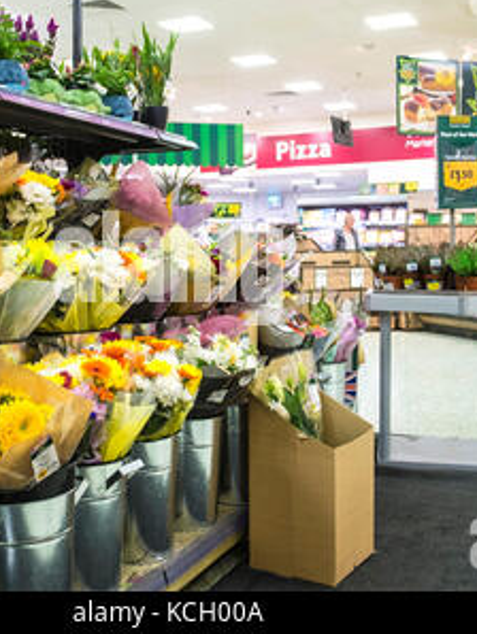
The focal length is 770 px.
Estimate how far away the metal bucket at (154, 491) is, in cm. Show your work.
Edges: (153, 441), (149, 558)
Real size ≈ 33.8 cm
Size in the image = √((153 - 149)² + (558 - 441)²) = 117 px
Depth = focal length · real size / size in the image = 770 · 33.8 / 117 = 222.4 cm
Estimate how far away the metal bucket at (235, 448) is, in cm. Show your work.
Edges: (238, 402), (232, 506)
Real size ≈ 36.9 cm
Size in the image = √((238 - 232)² + (506 - 402)²) = 104 px
Depth = focal length · real size / size in the image = 770 · 36.9 / 104 = 273.2 cm
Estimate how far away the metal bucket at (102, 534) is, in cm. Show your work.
Edges: (99, 465), (99, 590)
Real size ≈ 31.0 cm
Size in the image = 590 - 465 = 125 px
Depth = focal length · real size / size in the image = 770 · 31.0 / 125 = 191.0 cm
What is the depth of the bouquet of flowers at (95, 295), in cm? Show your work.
Edges: (38, 332), (150, 260)
Real size ≈ 38.6 cm
Size in the image = √((150 - 38)² + (332 - 260)²) = 133 px
Depth = focal length · real size / size in the image = 770 · 38.6 / 133 = 223.5 cm
